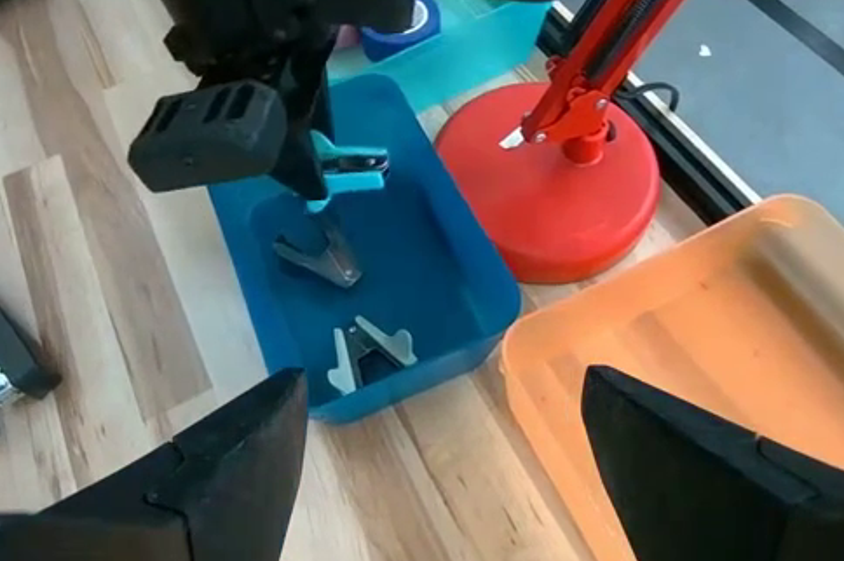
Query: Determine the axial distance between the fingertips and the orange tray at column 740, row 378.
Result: approx. 18.0cm
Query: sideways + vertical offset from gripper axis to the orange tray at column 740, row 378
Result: right: 17.6cm, down: 9.8cm
